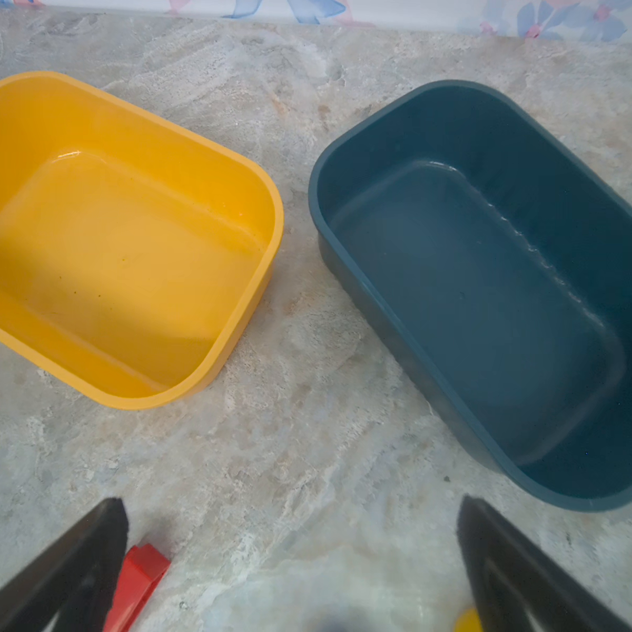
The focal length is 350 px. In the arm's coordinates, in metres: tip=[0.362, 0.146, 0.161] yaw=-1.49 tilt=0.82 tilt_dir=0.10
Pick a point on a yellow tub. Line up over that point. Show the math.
Yellow tub: pixel (75, 222)
Where the gripper would land: (294, 479)
Error right in the picture ≈ -0.178 m
Error up in the picture ≈ 0.183 m
Picture right, in the arm's axes = (cos(yaw), sin(yaw)) = (cos(-1.49), sin(-1.49)) = (0.081, -0.997)
Picture up, in the arm's axes = (-sin(yaw), cos(yaw)) = (0.997, 0.081)
Move = error right × picture right + error up × picture up = -0.178 × (0.081, -0.997) + 0.183 × (0.997, 0.081) = (0.168, 0.192) m
Goal = tip + move = (0.362, 0.146) + (0.168, 0.192) = (0.530, 0.338) m
Distance to move = √(0.168² + 0.192²) = 0.255 m
Lined up to begin with (within 0.02 m)? 0.255 ≥ 0.02, so no
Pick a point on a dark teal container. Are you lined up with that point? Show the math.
Dark teal container: pixel (559, 332)
Where the gripper would land: (294, 479)
Error right in the picture ≈ 0.194 m
Error up in the picture ≈ 0.091 m
Picture right, in the arm's axes = (cos(yaw), sin(yaw)) = (cos(-1.49), sin(-1.49)) = (0.081, -0.997)
Picture up, in the arm's axes = (-sin(yaw), cos(yaw)) = (0.997, 0.081)
Move = error right × picture right + error up × picture up = 0.194 × (0.081, -0.997) + 0.091 × (0.997, 0.081) = (0.106, -0.186) m
Goal = tip + move = (0.362, 0.146) + (0.106, -0.186) = (0.468, -0.040) m
Distance to move = √(0.106² + (-0.186)²) = 0.214 m
Lined up (within 0.02 m)? 0.214 ≥ 0.02, so no
